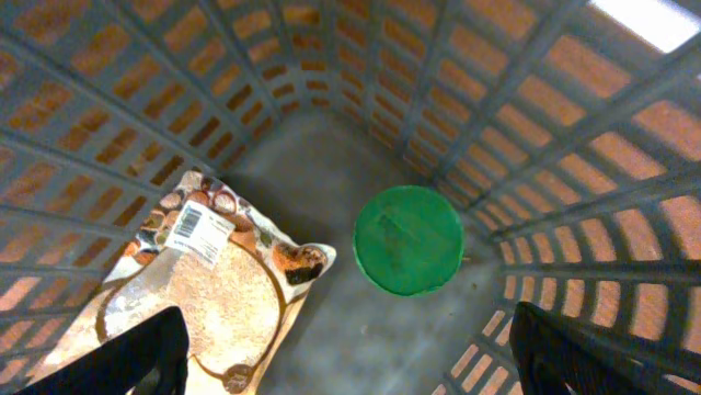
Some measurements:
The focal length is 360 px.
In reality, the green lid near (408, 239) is 65 millimetres wide.
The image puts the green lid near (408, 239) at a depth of 209 millimetres.
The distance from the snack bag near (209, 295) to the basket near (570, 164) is 254 millimetres.
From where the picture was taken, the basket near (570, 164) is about 153 millimetres away.
